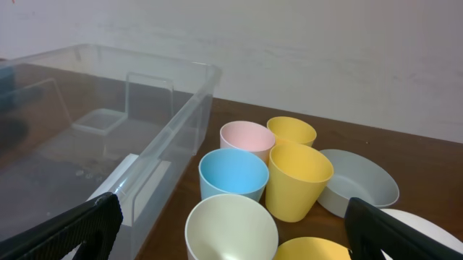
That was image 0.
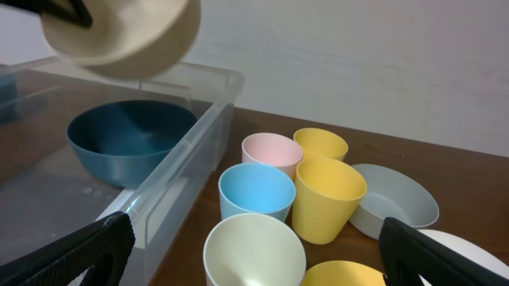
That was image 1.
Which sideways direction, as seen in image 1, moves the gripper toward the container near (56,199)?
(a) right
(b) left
(b)

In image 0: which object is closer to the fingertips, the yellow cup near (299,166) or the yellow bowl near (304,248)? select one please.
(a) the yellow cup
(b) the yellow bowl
(b)

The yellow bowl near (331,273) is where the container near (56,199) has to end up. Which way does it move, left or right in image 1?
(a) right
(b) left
(a)

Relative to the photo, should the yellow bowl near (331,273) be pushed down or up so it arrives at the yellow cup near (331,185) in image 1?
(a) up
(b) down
(a)

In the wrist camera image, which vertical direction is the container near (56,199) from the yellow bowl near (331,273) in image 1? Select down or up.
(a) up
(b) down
(a)

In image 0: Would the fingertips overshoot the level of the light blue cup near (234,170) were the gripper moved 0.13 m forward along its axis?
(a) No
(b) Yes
(a)

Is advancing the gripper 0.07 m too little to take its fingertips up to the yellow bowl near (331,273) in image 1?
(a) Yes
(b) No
(a)

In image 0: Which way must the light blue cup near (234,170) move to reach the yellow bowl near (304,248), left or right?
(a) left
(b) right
(b)

